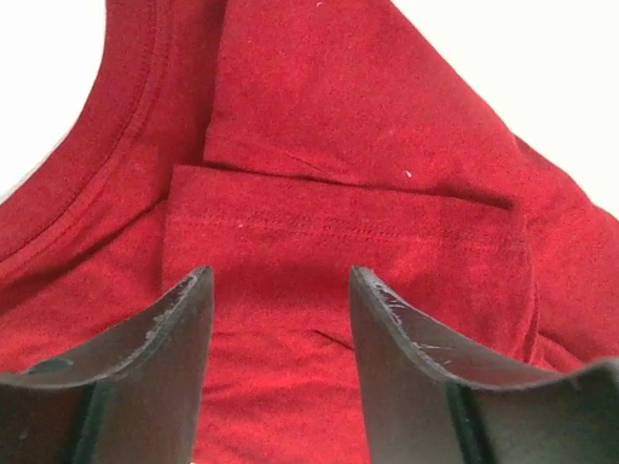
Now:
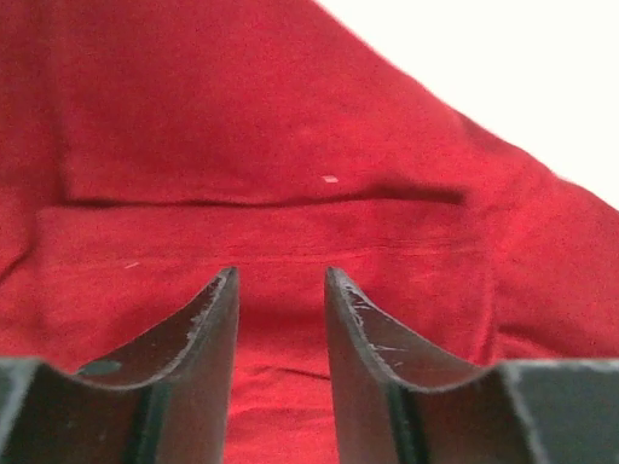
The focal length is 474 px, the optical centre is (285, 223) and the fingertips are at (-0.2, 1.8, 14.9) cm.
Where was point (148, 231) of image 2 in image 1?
[259, 197]
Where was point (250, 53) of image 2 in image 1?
[359, 62]
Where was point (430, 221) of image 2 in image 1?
[486, 221]
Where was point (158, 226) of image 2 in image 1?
[268, 193]
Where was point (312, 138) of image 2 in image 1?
[397, 137]
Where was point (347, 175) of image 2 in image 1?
[422, 172]
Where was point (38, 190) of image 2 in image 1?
[178, 150]
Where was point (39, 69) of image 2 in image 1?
[200, 52]
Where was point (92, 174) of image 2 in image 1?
[225, 142]
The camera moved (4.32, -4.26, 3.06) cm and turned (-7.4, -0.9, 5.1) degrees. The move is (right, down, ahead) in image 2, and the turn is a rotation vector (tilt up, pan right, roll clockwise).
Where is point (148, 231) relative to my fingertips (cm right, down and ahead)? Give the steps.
In image 1: (259, 197)
Lens distortion: small
Without the rotation = (259, 197) rotated by (7.4, 0.9, -5.1) degrees = (261, 137)
Shift in x = 261 − 148 = 113 px
Pixels from centre = 261 − 285 = -24 px
Depth = (focal length × move right − pixels from centre × move ahead) / shift = (474 × 4.32 − (-24) × 3.06) / 113 = (2047.68 − (-73.44)) / 113 = 2121.12 / 113 = 18.8 cm
Right of the camera = (x − centre x) × depth / focal length = (148 − 285) × 18.8 / 474 = -5.4 cm
Down from the camera = (y − centre y) × depth / focal length = (231 − 223) × 18.8 / 474 = 0.3 cm
Offset = (right, down, depth) − fingertips = (-5.4, 0.3, 18.8) − (-0.2, 1.8, 14.9) = (-5.2, -1.5, 3.9) cm
Would closing now pinch that exact spot? no
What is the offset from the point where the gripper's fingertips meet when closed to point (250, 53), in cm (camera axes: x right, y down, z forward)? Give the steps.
In image 1: (359, 62)
Lens distortion: small
Without the rotation = (359, 62) rotated by (7.4, 0.9, -5.1) degrees = (353, -17)
Shift in x = 353 − 250 = 103 px
Pixels from centre = 353 − 285 = 68 px
Depth = (focal length × move right − pixels from centre × move ahead) / shift = (474 × 4.32 − 68 × 3.06) / 103 = (2047.68 − 208.08) / 103 = 1839.6 / 103 = 17.9 cm
Right of the camera = (x − centre x) × depth / focal length = (250 − 285) × 17.9 / 474 = -1.3 cm
Down from the camera = (y − centre y) × depth / focal length = (53 − 223) × 17.9 / 474 = -6.4 cm
Offset = (right, down, depth) − fingertips = (-1.3, -6.4, 17.9) − (-0.2, 1.8, 14.9) = (-1.1, -8.2, 3.0) cm
Would closing now pinch that exact spot? no
